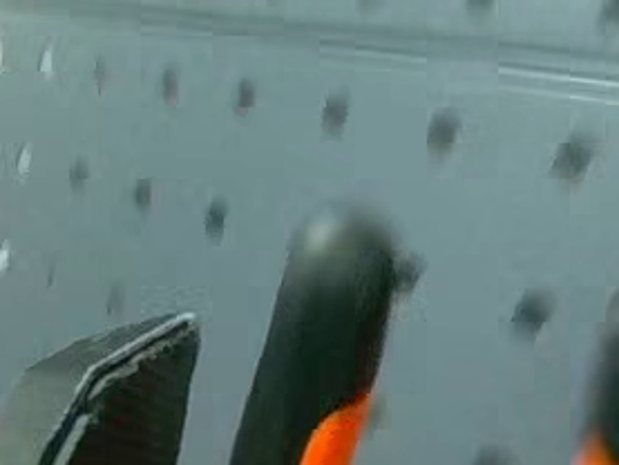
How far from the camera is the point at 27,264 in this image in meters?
0.223

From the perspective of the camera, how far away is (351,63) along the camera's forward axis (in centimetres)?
16.5

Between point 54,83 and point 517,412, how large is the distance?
0.476ft

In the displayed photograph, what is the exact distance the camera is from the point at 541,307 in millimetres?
134

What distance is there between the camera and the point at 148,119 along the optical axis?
201mm

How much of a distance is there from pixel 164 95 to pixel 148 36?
0.050 ft

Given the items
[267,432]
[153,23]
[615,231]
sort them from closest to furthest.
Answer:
[267,432] → [615,231] → [153,23]

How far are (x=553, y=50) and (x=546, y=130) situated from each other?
0.013 metres

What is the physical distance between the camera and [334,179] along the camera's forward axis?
165 mm

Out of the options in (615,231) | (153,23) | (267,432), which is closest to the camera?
(267,432)

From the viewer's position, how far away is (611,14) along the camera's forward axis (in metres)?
0.134

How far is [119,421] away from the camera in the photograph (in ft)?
0.259

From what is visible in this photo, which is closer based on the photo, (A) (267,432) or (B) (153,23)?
(A) (267,432)

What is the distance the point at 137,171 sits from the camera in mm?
202

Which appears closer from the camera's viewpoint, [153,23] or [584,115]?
[584,115]

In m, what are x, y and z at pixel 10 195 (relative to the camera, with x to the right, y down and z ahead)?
(-0.074, -0.009, 0.231)

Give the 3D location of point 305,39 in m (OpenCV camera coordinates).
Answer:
(0.000, -0.037, 0.174)

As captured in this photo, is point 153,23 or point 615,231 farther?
point 153,23

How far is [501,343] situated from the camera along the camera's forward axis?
0.452 feet

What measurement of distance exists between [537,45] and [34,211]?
0.441 ft

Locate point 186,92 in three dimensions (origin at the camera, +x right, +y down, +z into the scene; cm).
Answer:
(-2.6, -3.0, 19.4)

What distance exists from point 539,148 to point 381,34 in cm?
4.0
